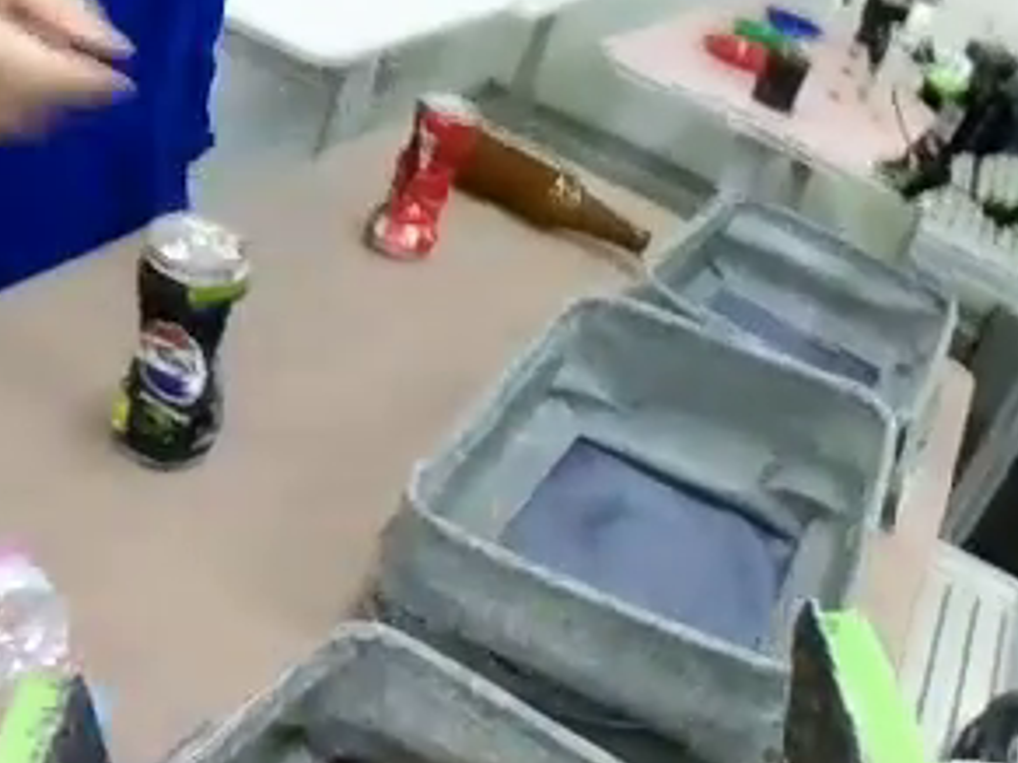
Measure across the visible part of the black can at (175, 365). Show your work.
Real size: about 13.6 cm
Edge pixels: (157, 463), (203, 219)
Apparent size = sqrt((203 - 157)^2 + (463 - 219)^2) = 248 px
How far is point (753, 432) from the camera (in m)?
0.789
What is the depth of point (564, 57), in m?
3.535
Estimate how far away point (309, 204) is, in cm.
101.2
